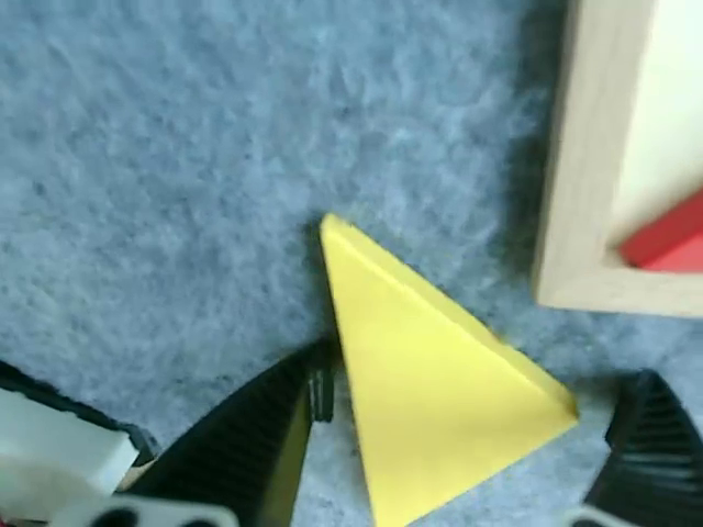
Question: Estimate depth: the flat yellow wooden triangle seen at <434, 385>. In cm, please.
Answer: Maybe 11.0 centimeters.

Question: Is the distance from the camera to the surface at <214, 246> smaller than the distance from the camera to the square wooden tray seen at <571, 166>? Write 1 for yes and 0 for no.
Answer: 0

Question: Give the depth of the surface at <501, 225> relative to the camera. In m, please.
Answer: About 0.092 meters from the camera.

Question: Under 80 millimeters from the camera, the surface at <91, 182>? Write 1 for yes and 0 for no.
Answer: 0

